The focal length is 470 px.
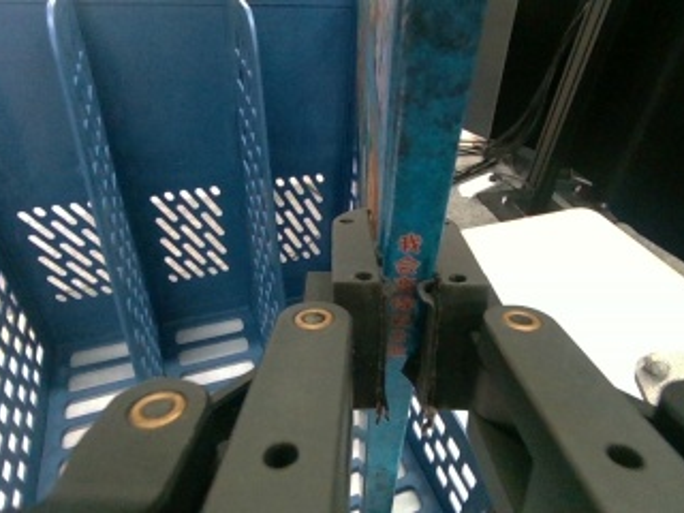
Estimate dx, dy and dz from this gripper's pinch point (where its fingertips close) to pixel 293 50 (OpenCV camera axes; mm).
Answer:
(-47, -140, 201)

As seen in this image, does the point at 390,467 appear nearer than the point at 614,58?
Yes

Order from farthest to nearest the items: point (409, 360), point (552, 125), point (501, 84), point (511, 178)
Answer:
point (511, 178)
point (501, 84)
point (552, 125)
point (409, 360)

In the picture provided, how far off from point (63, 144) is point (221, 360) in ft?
0.652

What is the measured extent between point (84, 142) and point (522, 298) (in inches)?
16.31

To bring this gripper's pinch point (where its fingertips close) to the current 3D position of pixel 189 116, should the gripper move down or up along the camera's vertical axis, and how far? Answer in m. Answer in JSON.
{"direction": "up", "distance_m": 0.095}

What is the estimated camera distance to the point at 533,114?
1.901m

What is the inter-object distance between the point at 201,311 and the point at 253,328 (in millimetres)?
49

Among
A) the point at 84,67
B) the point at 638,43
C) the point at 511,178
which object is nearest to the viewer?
the point at 84,67

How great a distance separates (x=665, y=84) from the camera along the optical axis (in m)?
1.342

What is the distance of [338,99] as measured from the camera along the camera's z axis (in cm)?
34.2

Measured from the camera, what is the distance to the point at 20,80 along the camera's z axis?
0.896 feet

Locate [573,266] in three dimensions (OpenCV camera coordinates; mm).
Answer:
(269, 11, 525)

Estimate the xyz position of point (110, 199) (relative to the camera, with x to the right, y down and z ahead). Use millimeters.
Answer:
(-129, -31, 262)

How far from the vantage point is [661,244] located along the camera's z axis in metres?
1.491

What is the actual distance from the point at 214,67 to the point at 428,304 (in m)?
0.268

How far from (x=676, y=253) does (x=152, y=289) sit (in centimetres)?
162.5

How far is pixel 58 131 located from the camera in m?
0.295

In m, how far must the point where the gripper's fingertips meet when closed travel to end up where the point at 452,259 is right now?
0.020

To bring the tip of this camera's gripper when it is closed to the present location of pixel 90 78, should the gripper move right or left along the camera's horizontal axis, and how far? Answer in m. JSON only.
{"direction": "left", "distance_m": 0.157}

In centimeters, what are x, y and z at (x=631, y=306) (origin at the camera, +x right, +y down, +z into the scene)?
(30.7, 5.3, 47.7)

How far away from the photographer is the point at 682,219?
55.00 inches

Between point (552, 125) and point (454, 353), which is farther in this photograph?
point (552, 125)

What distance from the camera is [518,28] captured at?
1.700 meters

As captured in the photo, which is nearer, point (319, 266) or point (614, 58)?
point (319, 266)

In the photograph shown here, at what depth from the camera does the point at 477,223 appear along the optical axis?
1.760 metres

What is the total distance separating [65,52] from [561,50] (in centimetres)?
190.5
